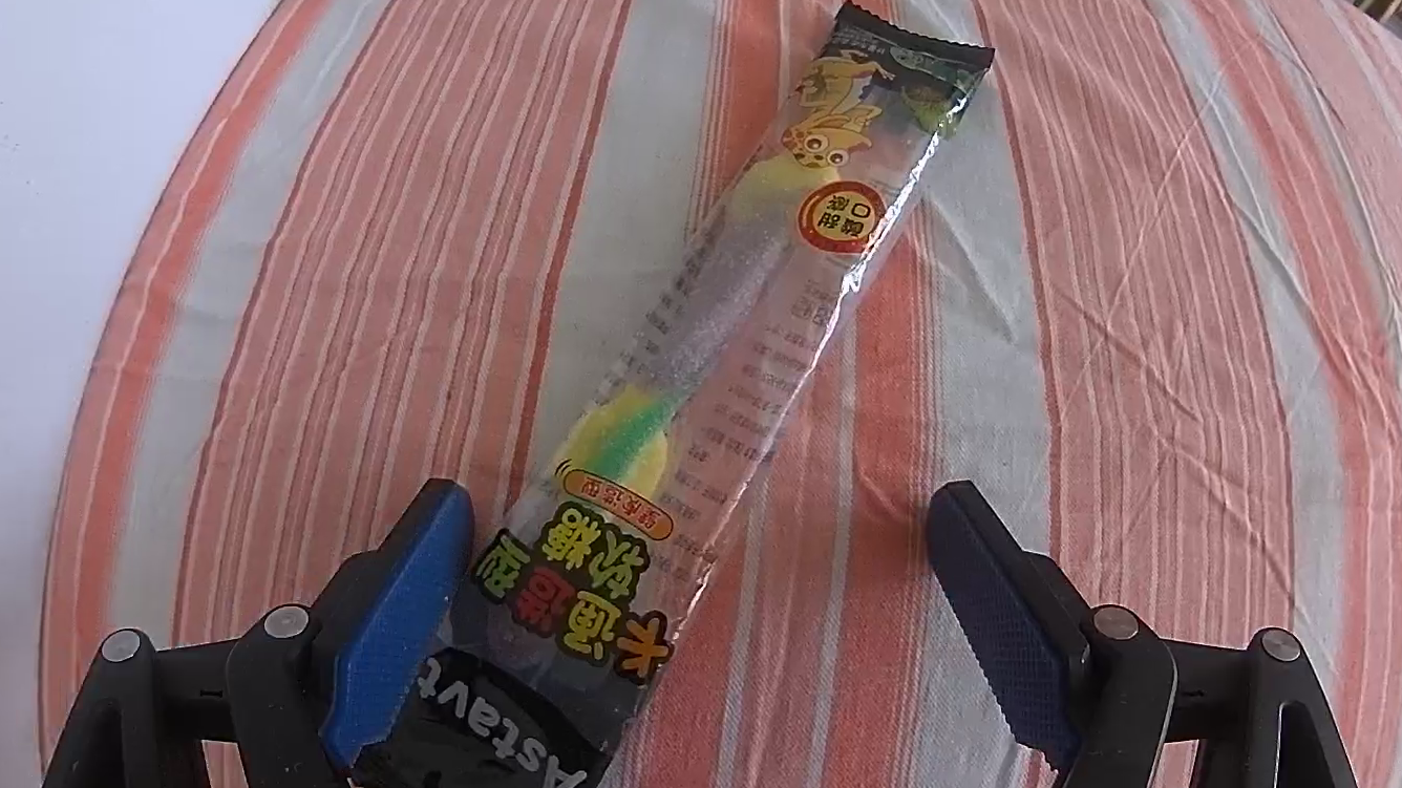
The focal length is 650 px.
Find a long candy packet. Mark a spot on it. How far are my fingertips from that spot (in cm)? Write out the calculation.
Where the fingertips would meet: at (699, 491), depth ≈ 12.9 cm
Long candy packet: at (567, 619), depth ≈ 9.3 cm
Forward = object depth − fingertip depth = 9.3 − 12.9 = -3.6 cm
Right of the fingertips ≈ -2.1 cm
Down from the fingertips ≈ 1.2 cm
Total distance = √(forward² + right² + down²) = √((-3.6)² + (-2.1)² + 1.2²) = 4.3 cm
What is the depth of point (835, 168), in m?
0.131
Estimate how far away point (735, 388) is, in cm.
10.9
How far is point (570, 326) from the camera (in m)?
0.132
